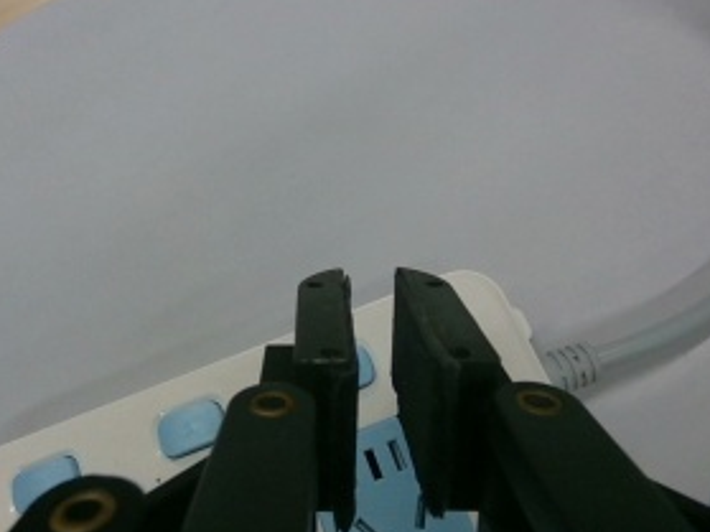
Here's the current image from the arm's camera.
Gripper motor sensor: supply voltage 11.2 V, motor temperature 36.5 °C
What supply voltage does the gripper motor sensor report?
11.2 V

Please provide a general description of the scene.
A dark two-fingered gripper extends over a white power strip with blue buttons and blue socket areas. The strip rests on a pale, plain surface, and a light-coloured cord leads away from its end towards the right.

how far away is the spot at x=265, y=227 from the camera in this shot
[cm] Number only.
20.2

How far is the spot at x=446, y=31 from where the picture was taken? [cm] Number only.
23.1

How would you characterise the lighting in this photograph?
Dim and fairly even

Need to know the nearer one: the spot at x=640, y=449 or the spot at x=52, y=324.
spot at x=640, y=449

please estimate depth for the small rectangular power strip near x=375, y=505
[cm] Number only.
13.6

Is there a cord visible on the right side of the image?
Yes, a cord is visible on the right side of the image.

